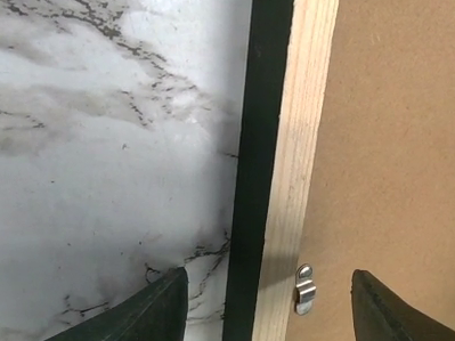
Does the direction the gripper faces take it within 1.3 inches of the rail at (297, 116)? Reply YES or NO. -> NO
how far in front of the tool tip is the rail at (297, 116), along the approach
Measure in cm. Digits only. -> 2.5
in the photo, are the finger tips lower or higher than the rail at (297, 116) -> lower
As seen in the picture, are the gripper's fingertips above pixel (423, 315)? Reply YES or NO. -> YES
